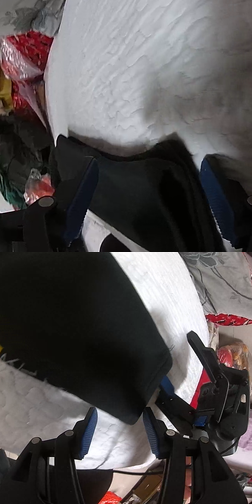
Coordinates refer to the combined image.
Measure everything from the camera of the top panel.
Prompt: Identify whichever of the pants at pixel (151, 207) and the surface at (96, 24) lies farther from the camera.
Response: The surface at (96, 24) is the farther one.

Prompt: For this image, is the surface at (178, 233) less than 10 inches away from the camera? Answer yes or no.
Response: yes

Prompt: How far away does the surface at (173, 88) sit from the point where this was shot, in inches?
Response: The camera is 4.7 inches from the surface at (173, 88).

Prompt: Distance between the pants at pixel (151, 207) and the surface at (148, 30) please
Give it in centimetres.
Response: About 12.7 centimetres apart.

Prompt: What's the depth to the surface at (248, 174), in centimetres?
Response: About 8.0 centimetres.

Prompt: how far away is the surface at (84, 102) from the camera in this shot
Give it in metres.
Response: 0.290 metres from the camera.

